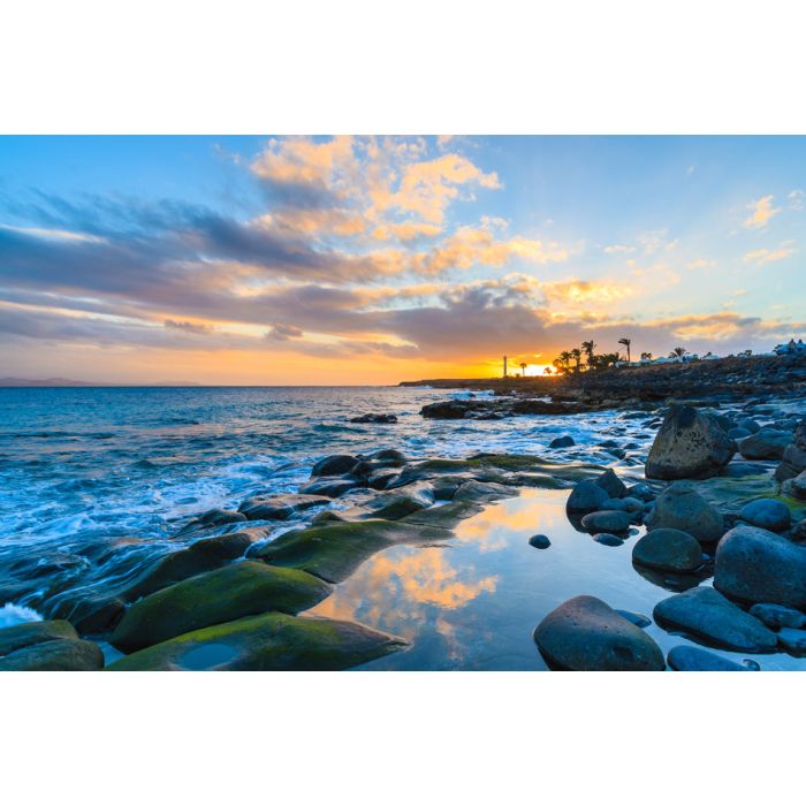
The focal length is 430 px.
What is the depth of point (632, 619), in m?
3.916
